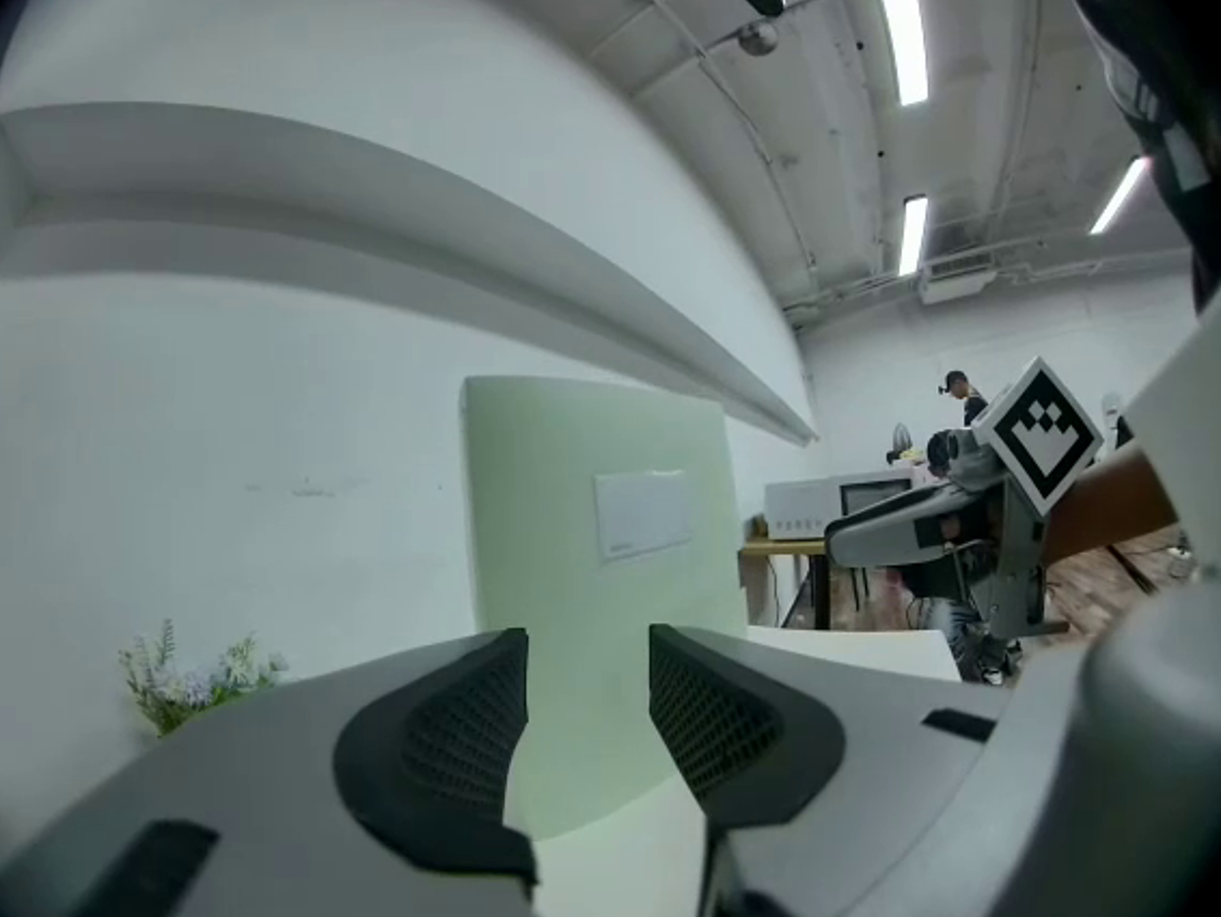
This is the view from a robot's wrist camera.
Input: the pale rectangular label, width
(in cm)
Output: approximately 5.7 centimetres
